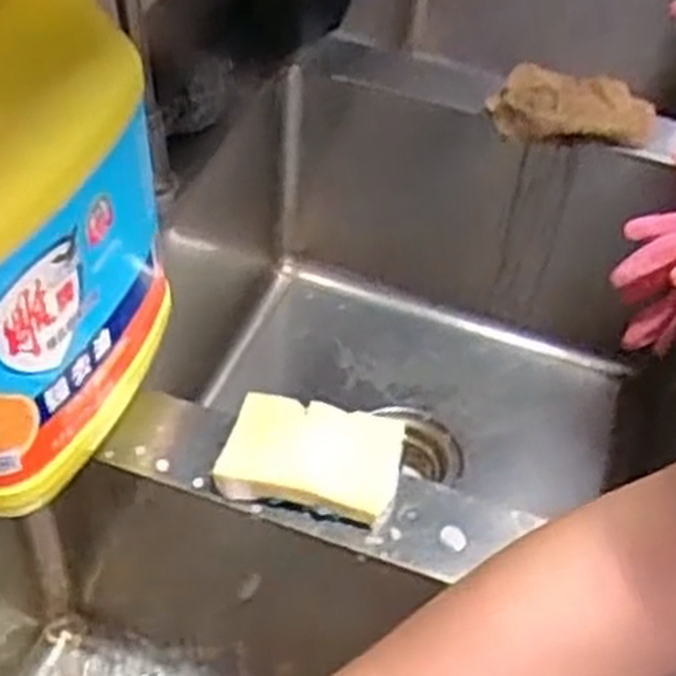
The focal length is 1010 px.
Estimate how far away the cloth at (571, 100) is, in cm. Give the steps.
Opposite edges: (488, 99), (654, 128)
True size ~ 15.0 cm
Size in pixels = sqrt((654 - 488)**2 + (128 - 99)**2) = 169 px
Distance from the camera = focal length * true size / size in pixels = 1010 * 15.0 / 169 = 89.6 cm
